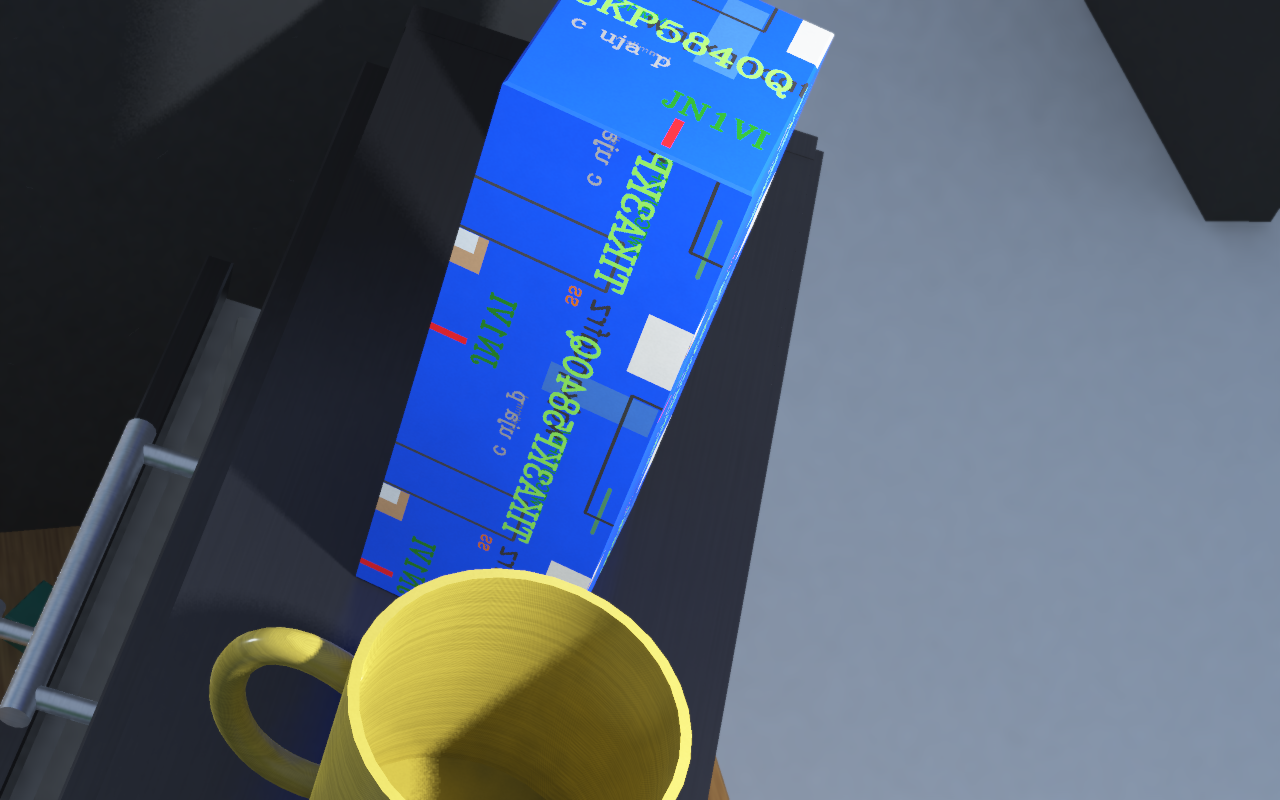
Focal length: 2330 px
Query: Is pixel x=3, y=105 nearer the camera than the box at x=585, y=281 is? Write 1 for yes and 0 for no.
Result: 0
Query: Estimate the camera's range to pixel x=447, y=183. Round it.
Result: ~86 cm
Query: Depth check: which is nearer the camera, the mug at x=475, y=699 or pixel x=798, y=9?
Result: The mug at x=475, y=699
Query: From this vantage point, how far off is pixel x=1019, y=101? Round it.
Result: ~291 cm
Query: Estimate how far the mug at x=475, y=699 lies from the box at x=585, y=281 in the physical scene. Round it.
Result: ~13 cm
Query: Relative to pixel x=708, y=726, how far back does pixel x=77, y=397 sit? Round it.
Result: ~41 cm
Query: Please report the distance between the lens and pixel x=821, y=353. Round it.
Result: ~252 cm
